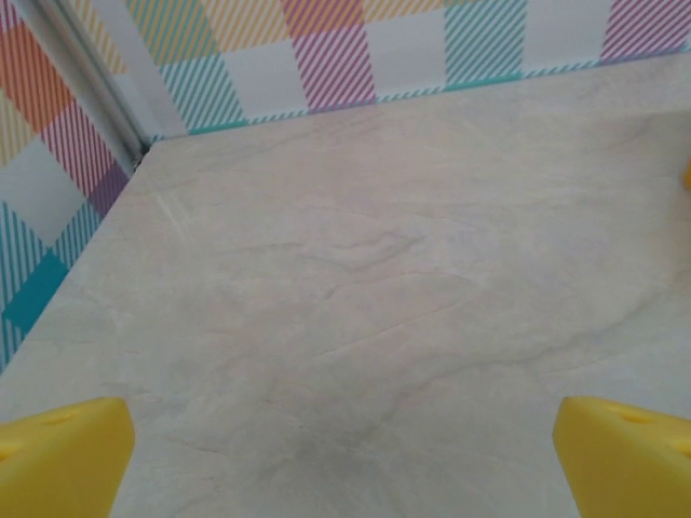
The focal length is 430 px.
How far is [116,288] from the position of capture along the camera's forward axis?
14.36 inches

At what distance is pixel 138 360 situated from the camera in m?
0.30

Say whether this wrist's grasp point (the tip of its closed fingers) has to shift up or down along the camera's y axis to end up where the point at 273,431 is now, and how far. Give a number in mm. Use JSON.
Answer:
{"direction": "down", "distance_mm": 64}

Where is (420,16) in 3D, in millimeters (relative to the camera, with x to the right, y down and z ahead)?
(90, -271, 466)

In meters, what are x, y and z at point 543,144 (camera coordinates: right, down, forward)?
(0.186, -0.106, 0.382)

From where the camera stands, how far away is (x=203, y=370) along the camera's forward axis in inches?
11.27

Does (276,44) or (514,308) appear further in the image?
(276,44)

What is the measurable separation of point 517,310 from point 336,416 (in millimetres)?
131

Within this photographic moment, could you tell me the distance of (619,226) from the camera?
29.9 cm

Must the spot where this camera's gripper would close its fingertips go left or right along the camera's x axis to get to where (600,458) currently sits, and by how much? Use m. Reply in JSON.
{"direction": "right", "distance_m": 0.048}

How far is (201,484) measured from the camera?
0.23 m

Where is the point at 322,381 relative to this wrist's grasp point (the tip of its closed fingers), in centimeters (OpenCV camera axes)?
(-1.1, 4.0, 17.0)

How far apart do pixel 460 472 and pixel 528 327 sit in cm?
9.8

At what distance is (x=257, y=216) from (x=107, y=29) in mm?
319

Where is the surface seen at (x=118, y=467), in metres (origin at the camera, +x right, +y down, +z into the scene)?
(-0.047, 0.044, 0.089)

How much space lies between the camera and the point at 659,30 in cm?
46.3

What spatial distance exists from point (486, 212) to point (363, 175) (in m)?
0.12

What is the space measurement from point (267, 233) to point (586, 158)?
28.2 centimetres

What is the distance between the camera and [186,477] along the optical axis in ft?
0.78

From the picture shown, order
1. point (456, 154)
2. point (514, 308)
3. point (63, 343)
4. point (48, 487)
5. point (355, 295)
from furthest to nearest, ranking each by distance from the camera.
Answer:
point (456, 154) > point (63, 343) > point (355, 295) > point (514, 308) > point (48, 487)

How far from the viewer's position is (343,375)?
0.861 ft

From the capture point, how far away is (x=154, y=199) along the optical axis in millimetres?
454

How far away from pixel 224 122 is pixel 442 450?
0.50 metres

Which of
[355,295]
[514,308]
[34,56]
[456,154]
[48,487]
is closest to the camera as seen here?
[48,487]

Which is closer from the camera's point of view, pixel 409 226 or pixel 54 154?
pixel 409 226

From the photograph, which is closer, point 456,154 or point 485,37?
point 456,154

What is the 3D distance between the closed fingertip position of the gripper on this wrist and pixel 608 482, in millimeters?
51
